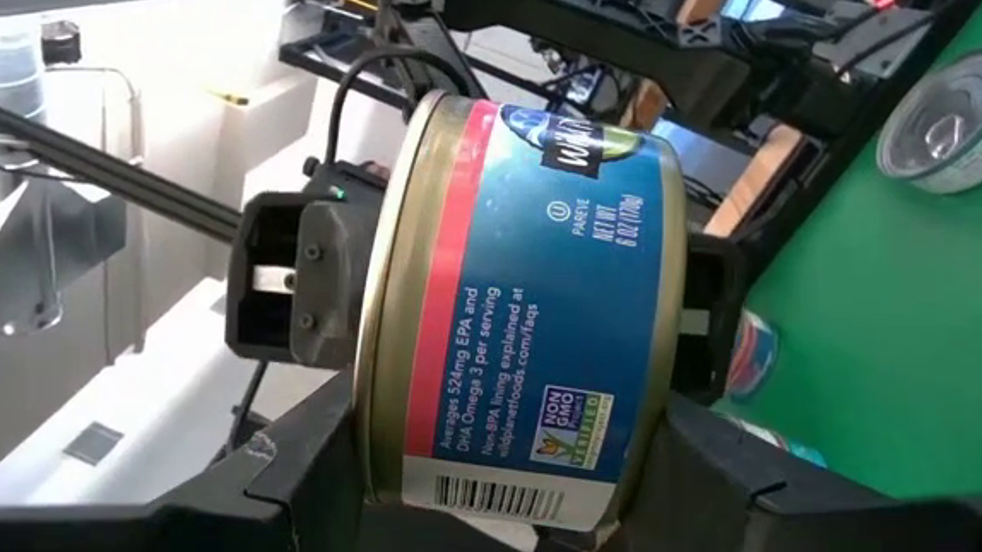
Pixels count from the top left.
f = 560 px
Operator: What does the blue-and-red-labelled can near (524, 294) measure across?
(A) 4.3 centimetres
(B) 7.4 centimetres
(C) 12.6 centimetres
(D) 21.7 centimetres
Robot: A
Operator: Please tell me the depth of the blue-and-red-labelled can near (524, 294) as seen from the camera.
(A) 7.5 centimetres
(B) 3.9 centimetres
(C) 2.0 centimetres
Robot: A
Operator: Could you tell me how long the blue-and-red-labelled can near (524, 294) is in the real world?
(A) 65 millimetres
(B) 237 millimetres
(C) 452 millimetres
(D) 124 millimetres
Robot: A
